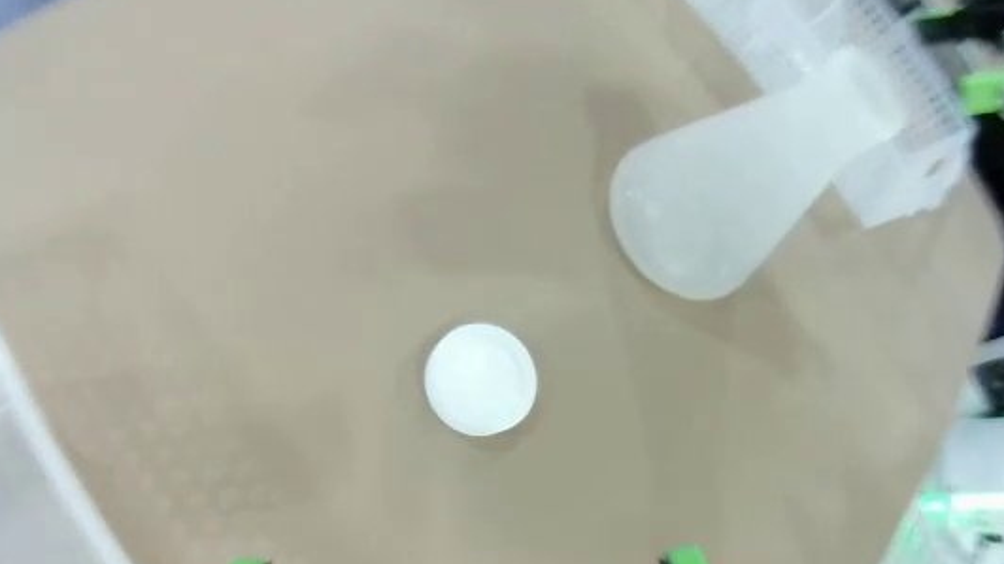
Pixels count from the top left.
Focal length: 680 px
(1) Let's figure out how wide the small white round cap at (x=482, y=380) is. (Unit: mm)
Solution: 55 millimetres
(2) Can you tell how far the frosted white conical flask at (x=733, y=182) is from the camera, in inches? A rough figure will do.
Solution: 13 inches
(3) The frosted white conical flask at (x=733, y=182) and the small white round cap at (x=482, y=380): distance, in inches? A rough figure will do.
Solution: 6 inches
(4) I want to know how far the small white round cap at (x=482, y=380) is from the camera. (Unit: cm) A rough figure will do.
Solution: 32 centimetres
